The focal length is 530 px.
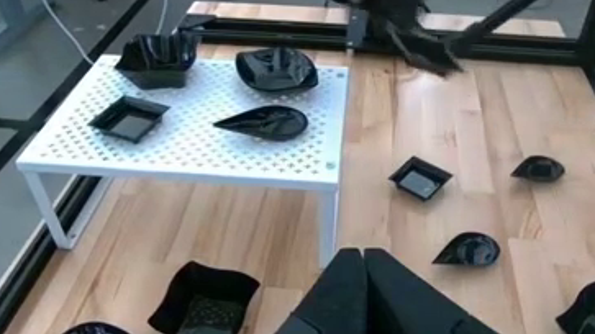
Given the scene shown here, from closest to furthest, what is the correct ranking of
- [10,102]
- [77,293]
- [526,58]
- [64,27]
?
1. [77,293]
2. [526,58]
3. [10,102]
4. [64,27]

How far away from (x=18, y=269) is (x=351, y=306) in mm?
599

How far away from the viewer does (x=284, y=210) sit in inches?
26.28

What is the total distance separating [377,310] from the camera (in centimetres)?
8.4

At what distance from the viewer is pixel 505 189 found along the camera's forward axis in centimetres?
69.2

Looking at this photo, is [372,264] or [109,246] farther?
[109,246]

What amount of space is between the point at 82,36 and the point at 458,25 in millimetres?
2298

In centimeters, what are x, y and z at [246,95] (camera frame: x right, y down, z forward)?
(-5.8, -8.2, 61.9)

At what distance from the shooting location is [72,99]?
24.07 inches

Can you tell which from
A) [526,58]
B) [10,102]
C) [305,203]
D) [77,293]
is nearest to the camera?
[77,293]

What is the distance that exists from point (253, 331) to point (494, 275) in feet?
0.899

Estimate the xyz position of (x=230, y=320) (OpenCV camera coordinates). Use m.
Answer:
(-0.066, 0.150, 0.518)

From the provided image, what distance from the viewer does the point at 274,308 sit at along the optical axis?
554mm

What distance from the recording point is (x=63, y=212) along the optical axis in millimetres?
629

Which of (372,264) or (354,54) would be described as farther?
(354,54)

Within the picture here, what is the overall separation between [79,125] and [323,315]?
557mm

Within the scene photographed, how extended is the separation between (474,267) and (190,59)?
406 mm

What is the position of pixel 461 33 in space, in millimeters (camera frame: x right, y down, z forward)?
(299, -243, 965)

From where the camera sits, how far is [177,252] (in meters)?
0.616

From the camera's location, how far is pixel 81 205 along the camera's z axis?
660 mm

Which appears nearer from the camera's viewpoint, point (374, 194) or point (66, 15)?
point (374, 194)

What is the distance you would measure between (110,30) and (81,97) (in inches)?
96.05

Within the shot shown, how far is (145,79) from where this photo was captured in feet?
2.007
